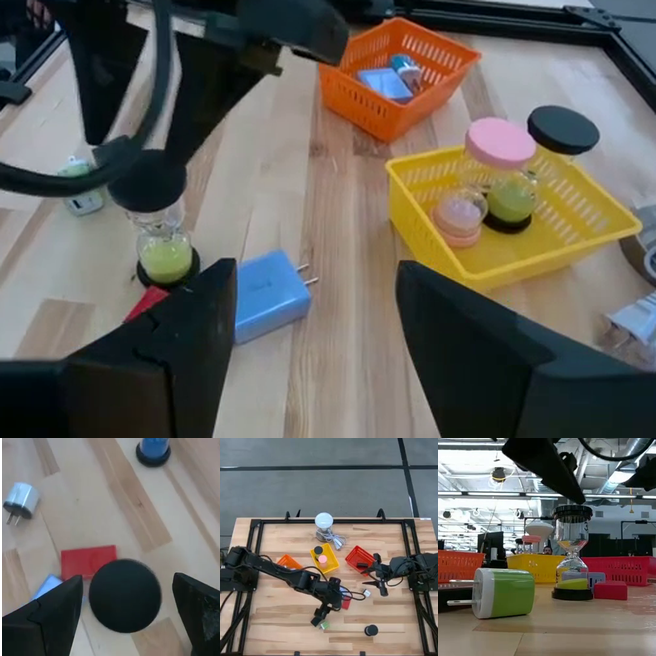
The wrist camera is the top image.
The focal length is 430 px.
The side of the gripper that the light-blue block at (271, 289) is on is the left.
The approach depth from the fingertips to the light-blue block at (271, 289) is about 14.9 centimetres.
